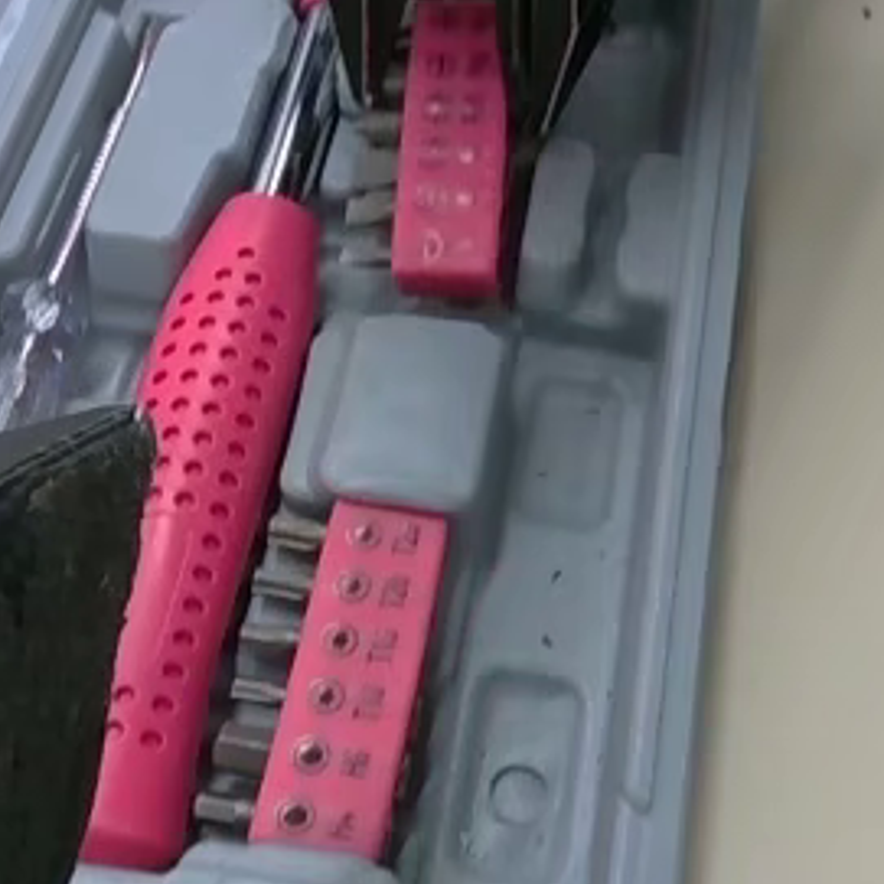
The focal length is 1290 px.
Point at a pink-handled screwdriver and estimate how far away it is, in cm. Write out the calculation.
Position in the image: (239, 321)
Opposite edges: (141, 406), (281, 441)
Size in the image = sqrt((281 - 141)**2 + (441 - 406)**2) = 144 px
Physical size ~ 1.9 cm
Depth = focal length * physical size / size in the image = 1290 * 1.9 / 144 = 17.0 cm
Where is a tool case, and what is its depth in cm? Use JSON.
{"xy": [552, 419], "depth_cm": 20.0}
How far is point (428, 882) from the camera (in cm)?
16.2
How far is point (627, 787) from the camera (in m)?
0.167
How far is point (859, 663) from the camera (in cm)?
18.6
